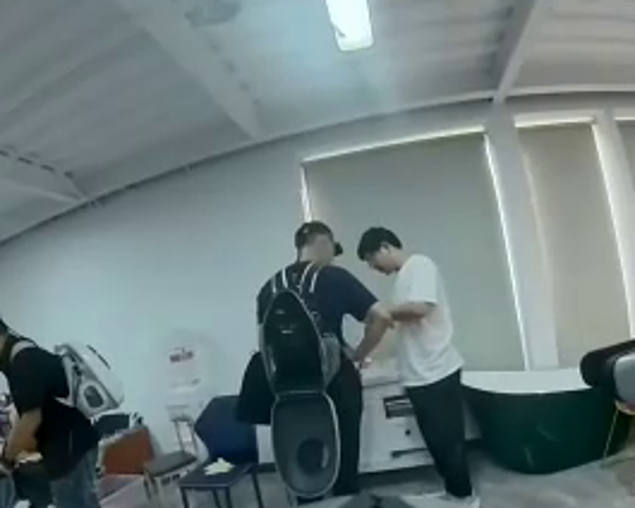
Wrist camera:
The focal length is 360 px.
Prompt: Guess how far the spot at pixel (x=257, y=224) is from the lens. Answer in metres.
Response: 2.93 m

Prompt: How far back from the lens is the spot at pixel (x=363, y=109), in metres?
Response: 2.62 m

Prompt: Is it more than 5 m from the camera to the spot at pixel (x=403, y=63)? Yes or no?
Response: no

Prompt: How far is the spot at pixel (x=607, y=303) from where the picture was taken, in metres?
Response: 2.27 m

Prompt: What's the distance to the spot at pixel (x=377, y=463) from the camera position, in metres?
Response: 2.03 m

